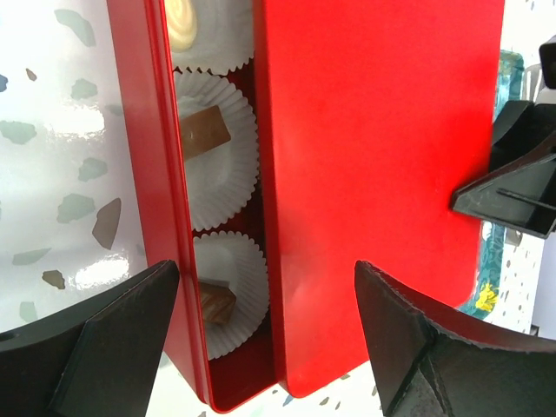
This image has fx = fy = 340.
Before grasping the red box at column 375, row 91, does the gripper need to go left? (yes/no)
no

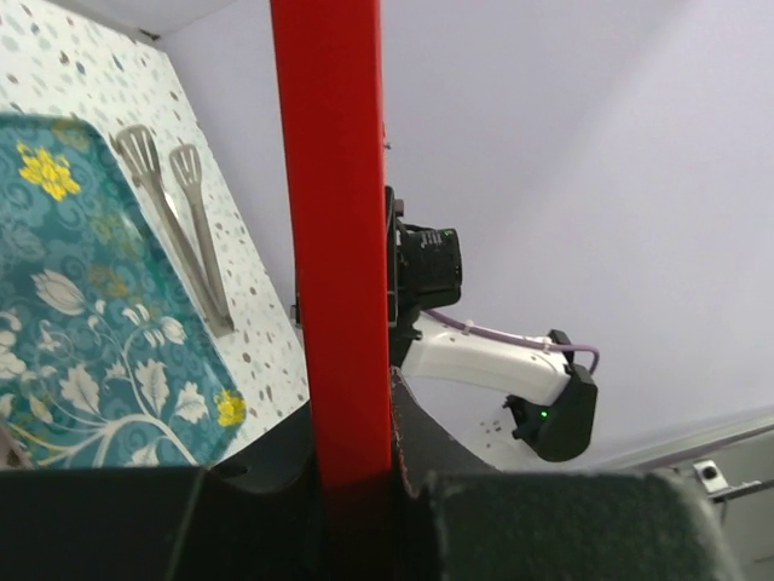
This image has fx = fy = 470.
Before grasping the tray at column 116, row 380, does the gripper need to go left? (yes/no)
yes

